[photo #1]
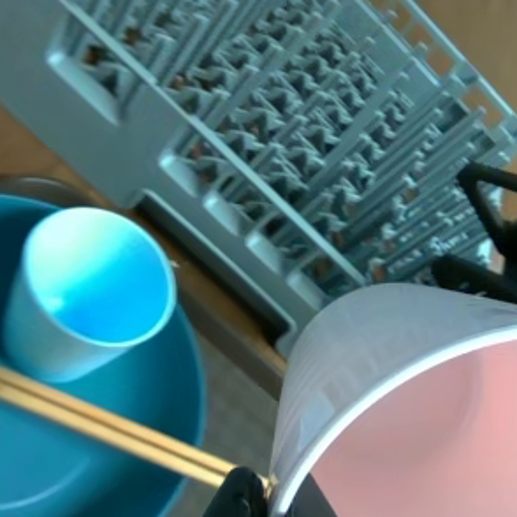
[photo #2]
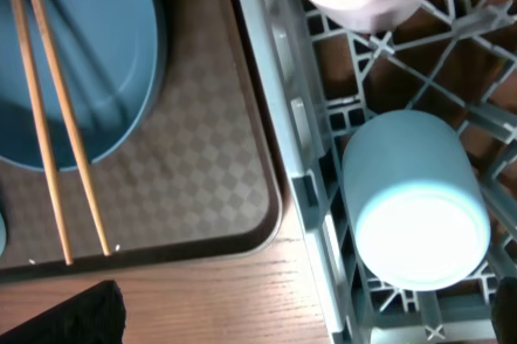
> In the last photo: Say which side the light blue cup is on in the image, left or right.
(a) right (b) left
(a) right
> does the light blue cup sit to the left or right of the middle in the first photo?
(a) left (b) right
(a) left
